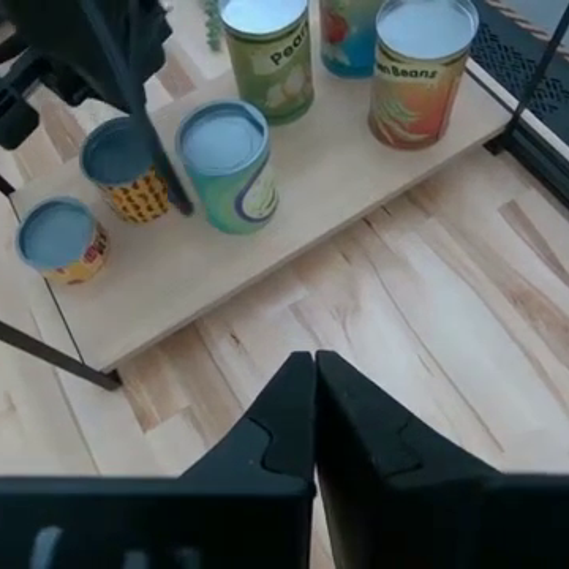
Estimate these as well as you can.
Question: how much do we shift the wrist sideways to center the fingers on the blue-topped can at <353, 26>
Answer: Right: 2.4 inches

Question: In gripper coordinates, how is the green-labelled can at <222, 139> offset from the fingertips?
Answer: Left: 1.5 inches, up: 1.1 inches and forward: 10.2 inches

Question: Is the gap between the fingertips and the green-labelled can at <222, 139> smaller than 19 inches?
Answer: Yes

